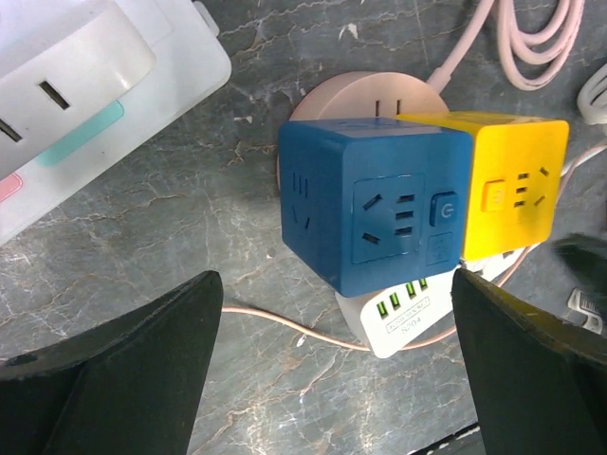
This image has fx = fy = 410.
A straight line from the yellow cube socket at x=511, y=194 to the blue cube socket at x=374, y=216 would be 7.0 centimeters long.
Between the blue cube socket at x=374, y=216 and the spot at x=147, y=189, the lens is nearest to the blue cube socket at x=374, y=216.
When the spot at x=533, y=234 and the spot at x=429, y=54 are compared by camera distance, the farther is the spot at x=429, y=54.
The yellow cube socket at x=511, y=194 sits 16.9 centimeters from the camera.
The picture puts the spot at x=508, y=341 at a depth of 9.5 centimeters.
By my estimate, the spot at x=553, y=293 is 36.7 centimeters from the camera.
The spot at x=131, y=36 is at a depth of 10.7 centimeters.
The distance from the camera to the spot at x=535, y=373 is 8.2 centimeters.
